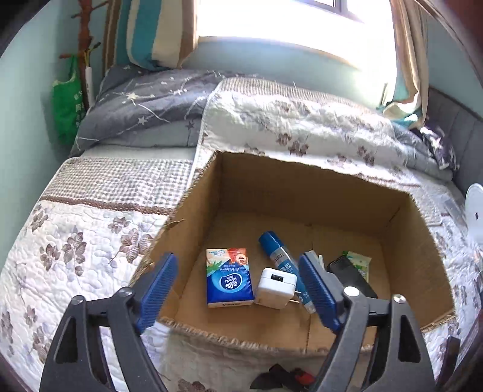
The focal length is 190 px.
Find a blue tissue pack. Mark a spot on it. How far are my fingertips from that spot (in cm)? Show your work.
Where the fingertips would meet: at (235, 252), depth ≈ 13.1 cm
Blue tissue pack: at (228, 279), depth ≈ 20.5 cm
Forward = object depth − fingertip depth = 20.5 − 13.1 = 7.4 cm
Right of the fingertips ≈ -0.9 cm
Down from the fingertips ≈ 5.3 cm
Total distance = √(forward² + right² + down²) = √(7.4² + (-0.9)² + 5.3²) = 9.1 cm
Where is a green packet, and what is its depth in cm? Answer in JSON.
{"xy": [359, 261], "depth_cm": 23.6}
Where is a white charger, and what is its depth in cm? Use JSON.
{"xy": [275, 288], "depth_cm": 17.2}
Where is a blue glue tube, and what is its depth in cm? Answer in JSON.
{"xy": [282, 262], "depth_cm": 23.0}
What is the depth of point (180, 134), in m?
0.509
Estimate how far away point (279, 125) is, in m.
0.515
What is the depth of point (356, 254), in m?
0.244
